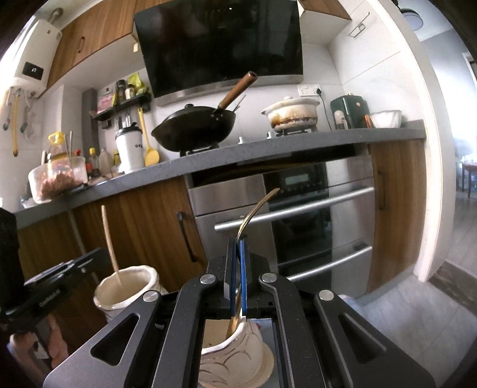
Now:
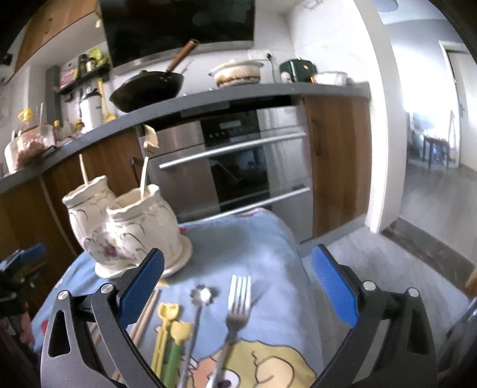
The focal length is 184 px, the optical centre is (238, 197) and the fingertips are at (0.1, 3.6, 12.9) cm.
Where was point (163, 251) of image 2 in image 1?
[246, 377]
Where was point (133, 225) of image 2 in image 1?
[216, 365]
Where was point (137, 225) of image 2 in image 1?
[222, 364]
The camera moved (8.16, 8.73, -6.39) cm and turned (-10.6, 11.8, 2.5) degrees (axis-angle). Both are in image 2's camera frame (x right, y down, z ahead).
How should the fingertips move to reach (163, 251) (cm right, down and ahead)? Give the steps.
Same point in image 1: (246, 377)
Lens distortion: too large to triangulate
Depth ≈ 21.0 cm
Right of the camera ≈ -9.4 cm
Down from the camera ≈ 6.8 cm
From the fingertips = (right, down, depth) − fingertips = (-9.4, 6.8, 21.0) − (0.1, 3.6, 12.9) = (-9.5, 3.2, 8.1) cm
Between the fingers? no
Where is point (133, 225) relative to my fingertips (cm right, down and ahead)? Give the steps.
Same point in image 1: (216, 365)
Lens distortion: too large to triangulate
Depth ≈ 18.5 cm
Right of the camera ≈ -12.1 cm
Down from the camera ≈ 3.3 cm
From the fingertips = (right, down, depth) − fingertips = (-12.1, 3.3, 18.5) − (0.1, 3.6, 12.9) = (-12.2, -0.3, 5.6) cm
Between the fingers? no
